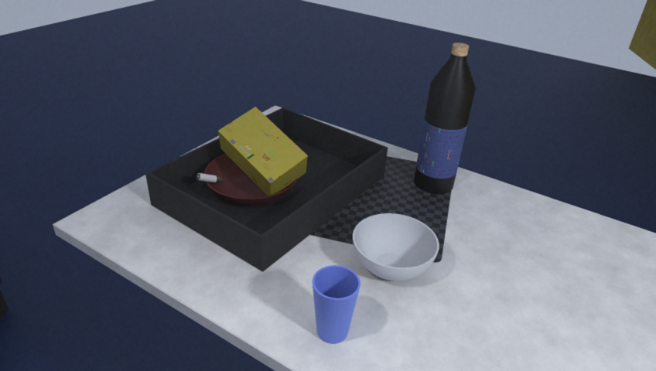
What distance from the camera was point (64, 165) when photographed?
2.81 m

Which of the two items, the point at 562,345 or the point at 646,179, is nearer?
the point at 562,345

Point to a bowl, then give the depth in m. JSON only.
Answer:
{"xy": [394, 246], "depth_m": 0.917}

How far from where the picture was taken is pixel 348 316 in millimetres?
712

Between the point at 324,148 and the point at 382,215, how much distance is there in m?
0.34

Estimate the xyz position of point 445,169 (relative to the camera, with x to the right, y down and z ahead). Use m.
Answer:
(0.245, -0.033, 1.049)

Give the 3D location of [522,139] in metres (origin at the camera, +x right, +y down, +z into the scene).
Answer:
(1.300, -0.308, 3.359)

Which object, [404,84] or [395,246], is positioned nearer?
[395,246]

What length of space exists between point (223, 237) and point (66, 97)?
10.544 ft

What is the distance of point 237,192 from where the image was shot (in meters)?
1.04

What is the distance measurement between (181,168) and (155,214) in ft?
0.36

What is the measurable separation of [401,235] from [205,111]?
110.25 inches

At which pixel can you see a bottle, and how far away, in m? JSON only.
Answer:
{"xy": [445, 124], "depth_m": 0.992}

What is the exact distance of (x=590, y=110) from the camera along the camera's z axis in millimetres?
3821

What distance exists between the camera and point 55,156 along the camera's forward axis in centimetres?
289.1

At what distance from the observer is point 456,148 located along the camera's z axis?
102.9 centimetres

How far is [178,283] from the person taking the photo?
828mm

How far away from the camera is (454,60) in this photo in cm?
95.1

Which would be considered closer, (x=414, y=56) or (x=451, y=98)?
(x=451, y=98)
